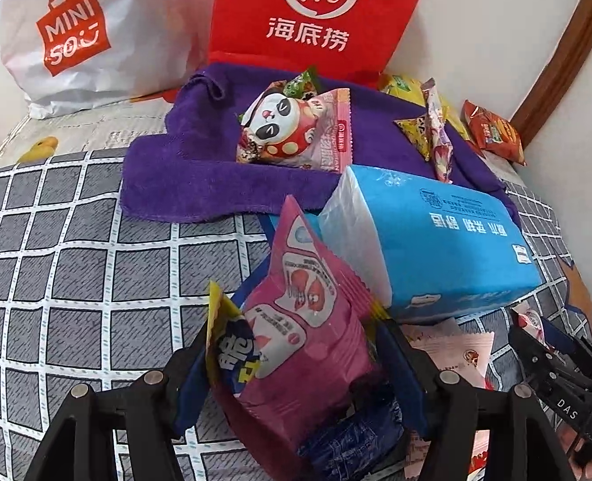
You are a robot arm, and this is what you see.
Need the closer of the purple towel at <198, 175> and the pink snack packet at <305, 335> to the camera.
Options: the purple towel | the pink snack packet
the pink snack packet
Need the closer of the blue tissue pack at <429, 246> and the panda-print packet at <292, 126> to the camera.
Options: the blue tissue pack | the panda-print packet
the blue tissue pack
Need the closer of the long pink packet at <436, 131> and the dark blue packet at <349, 437> to the camera.
Options: the dark blue packet | the long pink packet
the dark blue packet
Need the closer of pixel <105, 154> and pixel <390, 215> to the camera.
Options: pixel <105, 154> | pixel <390, 215>
pixel <390, 215>
